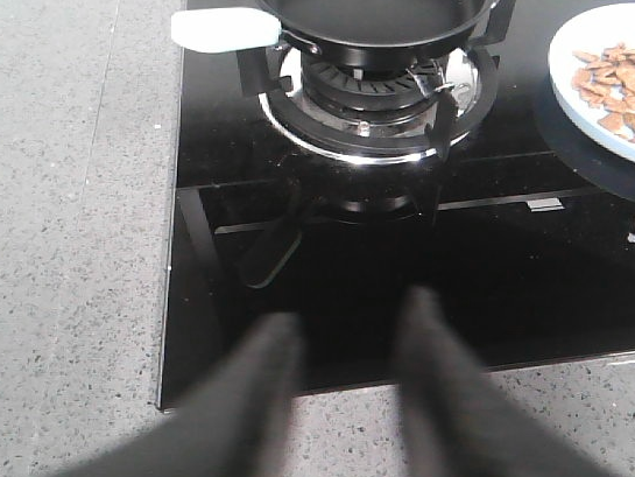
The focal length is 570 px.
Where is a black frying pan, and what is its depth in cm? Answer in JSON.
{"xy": [369, 20], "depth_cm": 37.3}
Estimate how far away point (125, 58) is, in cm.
46.7
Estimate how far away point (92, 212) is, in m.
0.37
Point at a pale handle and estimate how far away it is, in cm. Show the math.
Location: (219, 29)
Edge pixels: (171, 33), (279, 27)
Size in the image = sqrt((279 - 171)^2 + (33 - 27)^2) = 108 px
Actual size: about 6.0 cm
Distance = focal length * actual size / size in the image = 570 * 6.0 / 108 = 31.7 cm
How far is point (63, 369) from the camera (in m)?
0.30
